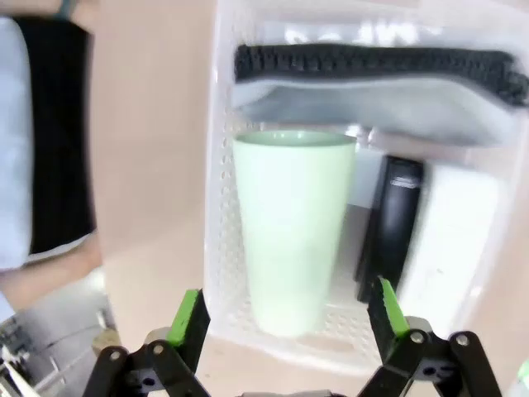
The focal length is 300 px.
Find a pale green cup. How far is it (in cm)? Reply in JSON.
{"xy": [293, 174], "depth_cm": 17.2}
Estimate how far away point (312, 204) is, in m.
0.182
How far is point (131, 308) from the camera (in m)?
0.397
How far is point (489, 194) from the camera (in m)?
0.156
